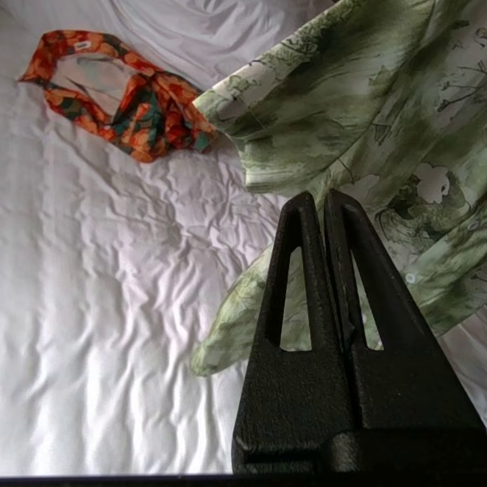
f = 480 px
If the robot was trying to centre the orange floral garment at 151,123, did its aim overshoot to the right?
Yes.
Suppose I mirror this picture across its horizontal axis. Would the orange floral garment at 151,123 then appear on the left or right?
Left.
